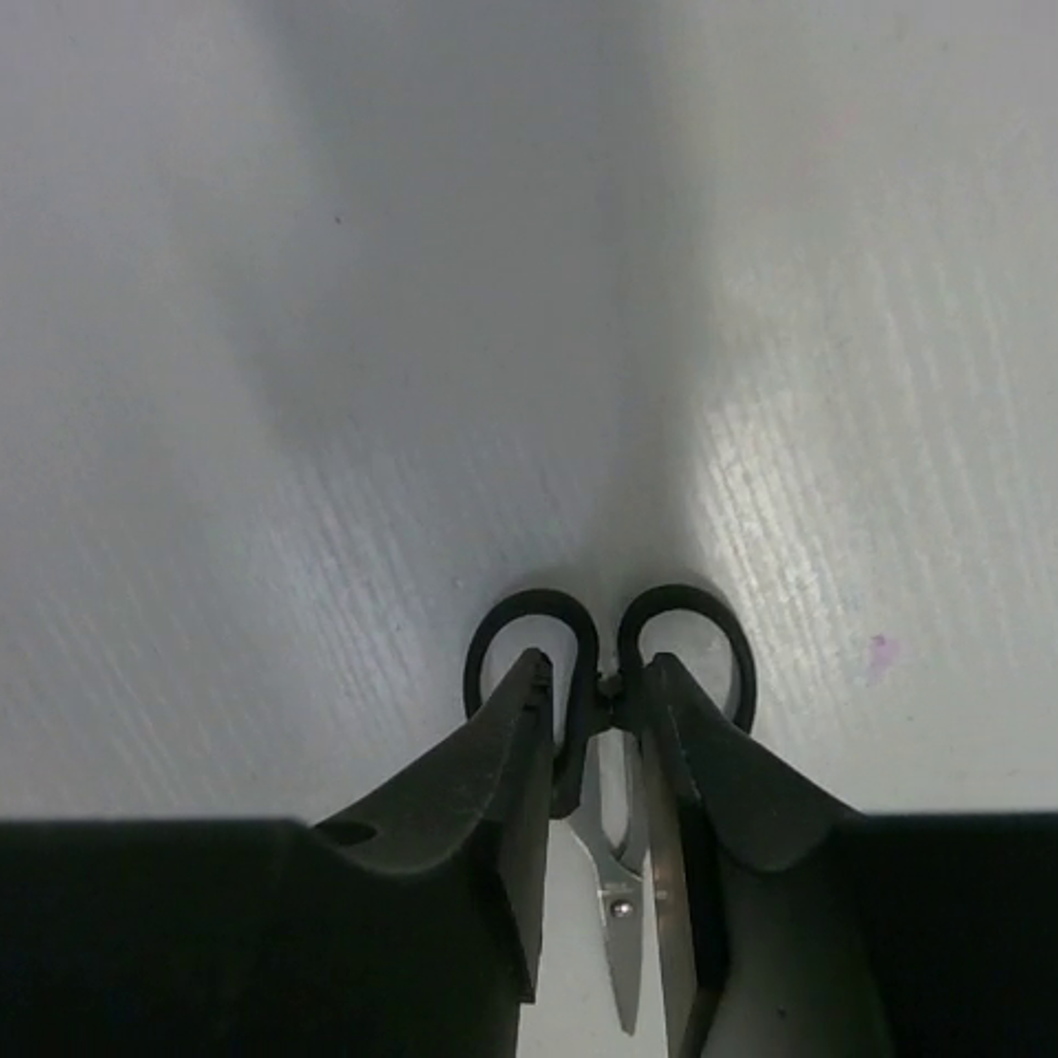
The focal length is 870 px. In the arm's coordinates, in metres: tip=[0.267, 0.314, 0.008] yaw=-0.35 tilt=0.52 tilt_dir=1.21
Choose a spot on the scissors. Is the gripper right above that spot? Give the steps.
Scissors: at (600, 704)
Spot straight below the gripper: (597, 619)
Offset right in the picture ~ 0.000 m
Offset up in the picture ~ -0.020 m
Picture right, in the arm's axes = (cos(yaw), sin(yaw)) = (cos(-0.35), sin(-0.35)) = (0.939, -0.343)
Picture up, in the arm's axes = (-sin(yaw), cos(yaw)) = (0.343, 0.939)
Move = offset right * picture right + offset up * picture up = 0.000 * (0.939, -0.343) + (-0.020) * (0.343, 0.939) = (-0.007, -0.019) m
Target = tip + move = (0.267, 0.314) + (-0.007, -0.019) = (0.260, 0.295) m
Distance to move = sqrt((-0.007)**2 + (-0.019)**2) = 0.02025 m
Lined up (within 0.02 m)? 0.02025 >= 0.02, so no
